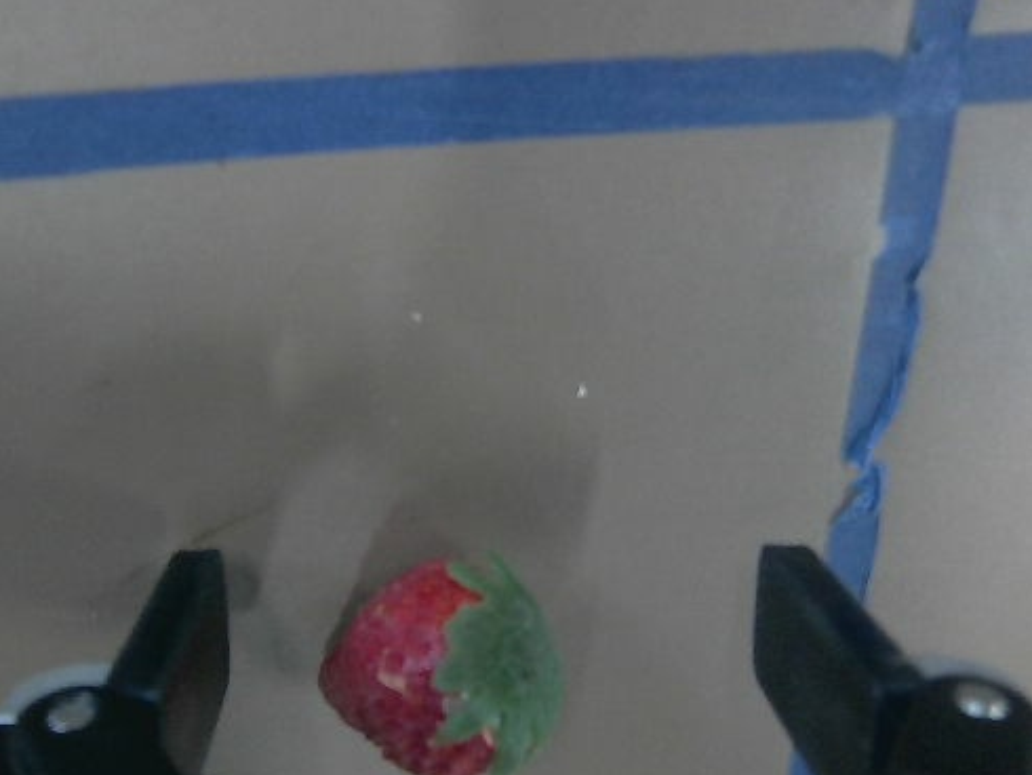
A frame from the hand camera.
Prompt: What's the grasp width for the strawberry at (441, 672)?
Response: Around 31 mm, I'd say.

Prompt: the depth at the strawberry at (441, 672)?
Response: Its depth is about 135 mm.

